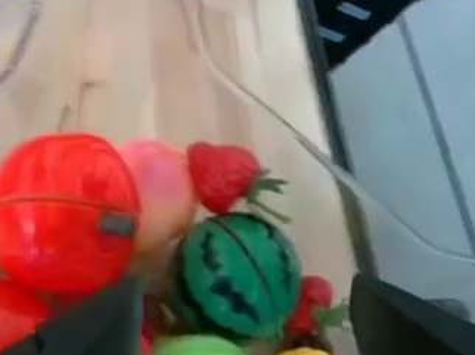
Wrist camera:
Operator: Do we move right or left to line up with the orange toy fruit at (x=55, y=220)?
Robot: left
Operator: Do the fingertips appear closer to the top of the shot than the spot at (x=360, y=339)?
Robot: yes
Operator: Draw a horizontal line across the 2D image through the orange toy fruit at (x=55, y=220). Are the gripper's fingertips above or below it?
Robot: below
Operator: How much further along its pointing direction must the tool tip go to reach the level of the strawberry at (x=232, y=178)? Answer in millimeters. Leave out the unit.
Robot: 105
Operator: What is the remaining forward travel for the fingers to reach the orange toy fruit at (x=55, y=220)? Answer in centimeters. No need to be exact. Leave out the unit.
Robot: 5
